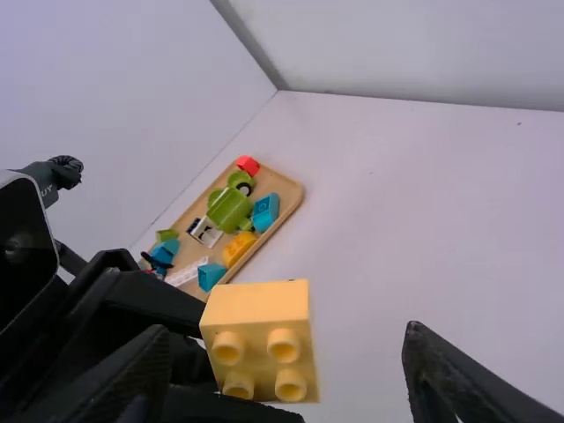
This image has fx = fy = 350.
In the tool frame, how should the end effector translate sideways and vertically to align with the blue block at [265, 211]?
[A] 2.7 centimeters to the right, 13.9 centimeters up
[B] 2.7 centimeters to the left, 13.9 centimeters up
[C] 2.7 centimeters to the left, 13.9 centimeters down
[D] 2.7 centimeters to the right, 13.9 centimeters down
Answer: [C]
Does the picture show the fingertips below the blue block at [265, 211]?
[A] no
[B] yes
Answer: [B]
